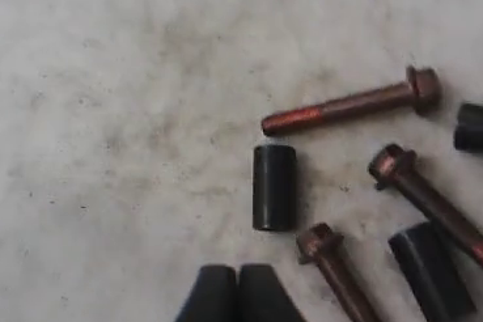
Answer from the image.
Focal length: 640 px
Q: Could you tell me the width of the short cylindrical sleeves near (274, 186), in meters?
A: 0.018 meters
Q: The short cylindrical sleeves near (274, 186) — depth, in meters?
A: 0.255 meters
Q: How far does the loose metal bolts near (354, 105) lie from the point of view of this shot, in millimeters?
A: 255 millimeters
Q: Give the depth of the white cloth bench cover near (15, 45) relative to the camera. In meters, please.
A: 0.348 meters
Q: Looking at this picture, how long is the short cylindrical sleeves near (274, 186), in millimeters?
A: 35 millimeters
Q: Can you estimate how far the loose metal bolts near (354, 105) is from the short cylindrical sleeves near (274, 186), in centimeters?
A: 4.5 centimeters
